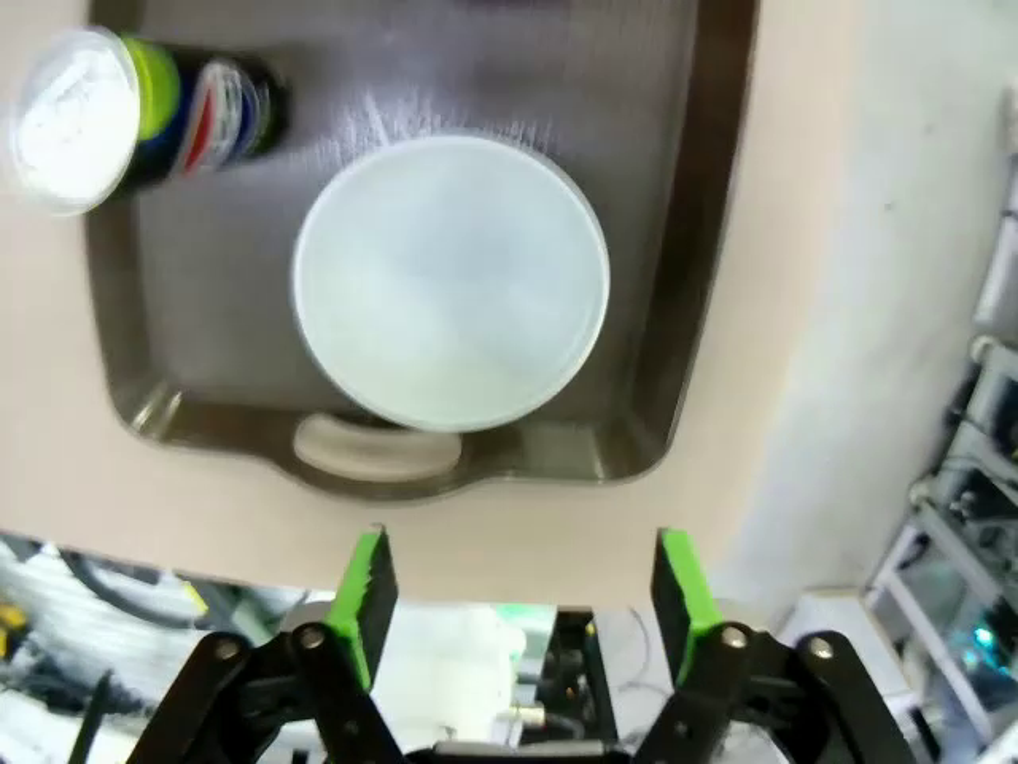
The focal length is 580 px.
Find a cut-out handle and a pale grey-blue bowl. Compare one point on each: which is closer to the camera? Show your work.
Cut-out handle: pixel (377, 451), depth ≈ 28.9 cm
Pale grey-blue bowl: pixel (449, 282), depth ≈ 25.0 cm
Comparison: 25.0 < 28.9
Closer: pale grey-blue bowl
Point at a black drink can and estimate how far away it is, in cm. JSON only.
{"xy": [135, 99], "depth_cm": 10.5}
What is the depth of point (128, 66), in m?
0.10
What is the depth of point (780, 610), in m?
1.81
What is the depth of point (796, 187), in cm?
24.0
